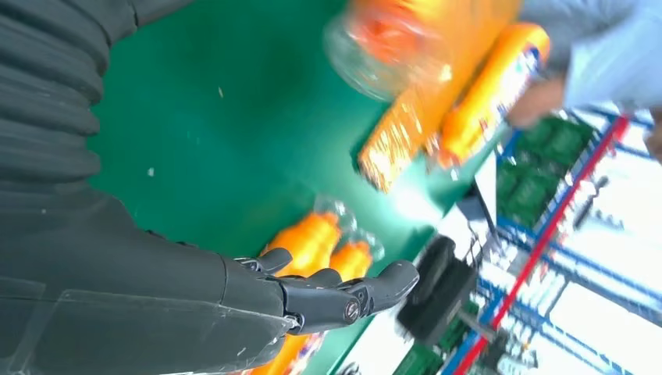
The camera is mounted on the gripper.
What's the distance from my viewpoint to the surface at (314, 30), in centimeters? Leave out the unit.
32.4
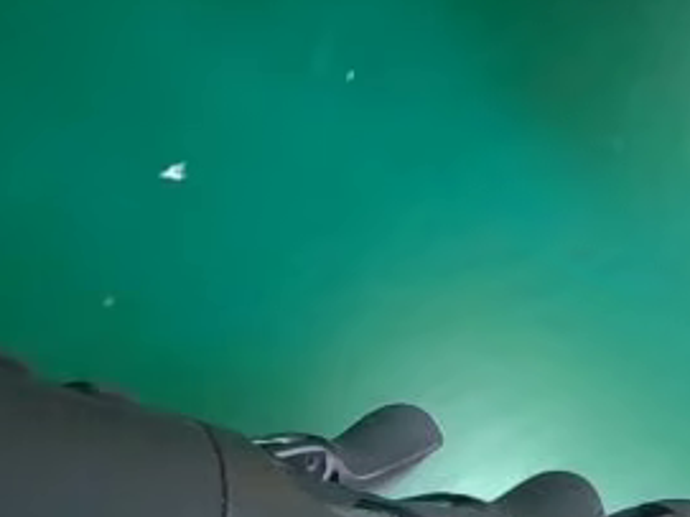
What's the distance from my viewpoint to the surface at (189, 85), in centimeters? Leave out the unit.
24.7
